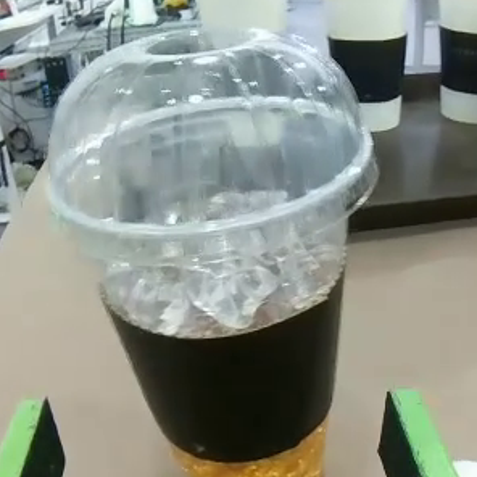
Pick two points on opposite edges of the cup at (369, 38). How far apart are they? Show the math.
True size ≈ 7.0 cm
Edge pixels: (329, 34), (406, 42)
Apparent size = sqrt((406 - 329)^2 + (42 - 34)^2) = 77 px
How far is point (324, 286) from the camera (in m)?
0.158
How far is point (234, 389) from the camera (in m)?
0.159
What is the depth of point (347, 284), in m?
0.350
